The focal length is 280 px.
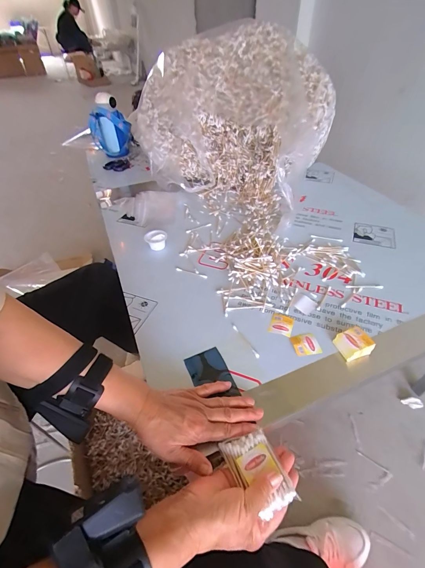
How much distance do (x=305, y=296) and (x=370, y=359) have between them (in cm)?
15.8

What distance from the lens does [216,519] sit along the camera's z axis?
278 mm

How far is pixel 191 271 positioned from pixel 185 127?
441 mm

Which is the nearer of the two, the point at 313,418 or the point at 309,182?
the point at 313,418

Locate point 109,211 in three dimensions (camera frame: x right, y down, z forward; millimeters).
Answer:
(-296, -210, 818)

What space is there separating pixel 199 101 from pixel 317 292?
663 mm

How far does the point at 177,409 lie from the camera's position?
36.6 cm

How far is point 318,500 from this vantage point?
2.277 ft

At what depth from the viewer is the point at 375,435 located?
0.79m

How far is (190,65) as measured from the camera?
0.81 m

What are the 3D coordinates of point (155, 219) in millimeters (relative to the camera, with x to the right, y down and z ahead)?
(-156, -176, 774)

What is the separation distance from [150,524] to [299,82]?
3.097 ft

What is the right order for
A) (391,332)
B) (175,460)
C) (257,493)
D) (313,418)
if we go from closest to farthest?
(257,493) < (175,460) < (391,332) < (313,418)

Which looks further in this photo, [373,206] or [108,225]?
[373,206]

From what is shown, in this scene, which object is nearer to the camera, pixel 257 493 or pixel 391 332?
pixel 257 493

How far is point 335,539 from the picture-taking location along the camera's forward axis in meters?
0.58

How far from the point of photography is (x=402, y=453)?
0.75m

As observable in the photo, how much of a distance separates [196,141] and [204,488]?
77.2 centimetres

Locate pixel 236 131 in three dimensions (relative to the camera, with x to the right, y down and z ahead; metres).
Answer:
(0.070, -0.449, 0.836)

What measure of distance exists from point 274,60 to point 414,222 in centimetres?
63.1

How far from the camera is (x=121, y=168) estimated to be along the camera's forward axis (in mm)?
1045

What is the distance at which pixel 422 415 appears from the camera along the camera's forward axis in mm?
828

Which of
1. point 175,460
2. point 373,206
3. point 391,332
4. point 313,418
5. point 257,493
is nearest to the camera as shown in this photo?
point 257,493
